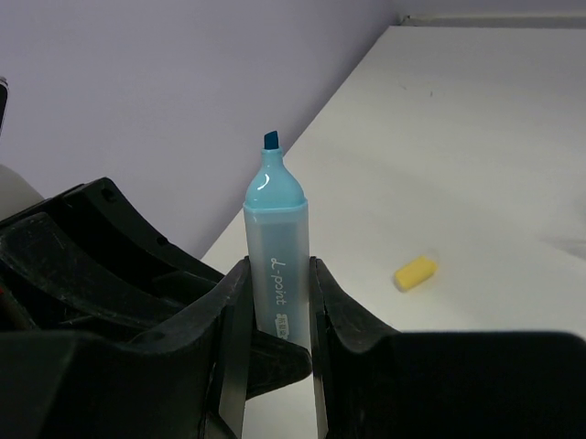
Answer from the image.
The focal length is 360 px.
The spot at (527, 265) has a depth from the camera of 34.8 cm.
The depth of the spot at (333, 100) exceeds that of the spot at (58, 86) by 20.9 cm.
The spot at (156, 245) appears at a camera distance of 15.9 cm.
Weighing the spot at (45, 249) against the spot at (225, 133) for camera distance, the nearer is the spot at (45, 249).
The spot at (231, 131) is at a depth of 57.9 cm.
Measured point to point, the spot at (156, 245) and the spot at (333, 100) are 54.0 cm apart.
